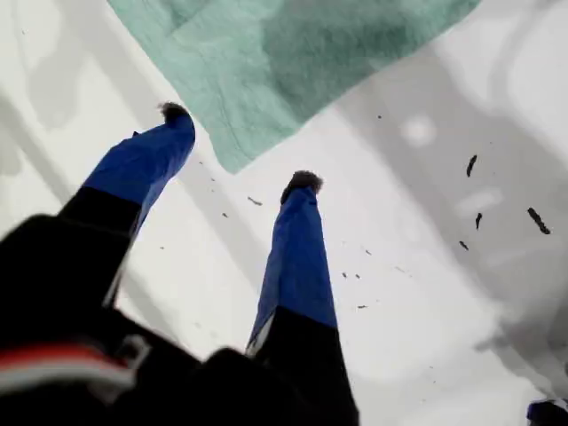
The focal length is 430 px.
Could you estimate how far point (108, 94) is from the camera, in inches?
11.3 inches
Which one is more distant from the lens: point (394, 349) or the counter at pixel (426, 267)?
Point (394, 349)
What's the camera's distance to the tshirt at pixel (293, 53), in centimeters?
20.9 centimeters
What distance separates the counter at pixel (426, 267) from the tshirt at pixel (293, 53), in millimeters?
131 millimeters
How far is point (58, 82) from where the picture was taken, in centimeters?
30.6 centimeters
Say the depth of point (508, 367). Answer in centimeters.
24.4 centimeters
